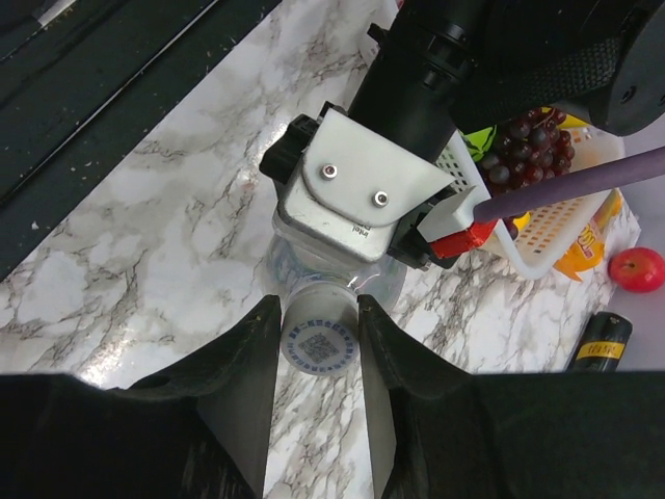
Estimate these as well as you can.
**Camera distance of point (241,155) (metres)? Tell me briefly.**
Close to 0.383 metres.

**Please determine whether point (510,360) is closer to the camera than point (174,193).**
No.

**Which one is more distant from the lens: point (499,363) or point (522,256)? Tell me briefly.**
That would be point (499,363).

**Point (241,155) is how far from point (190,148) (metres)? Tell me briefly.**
Estimated: 0.046 metres.

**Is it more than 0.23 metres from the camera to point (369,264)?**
No.

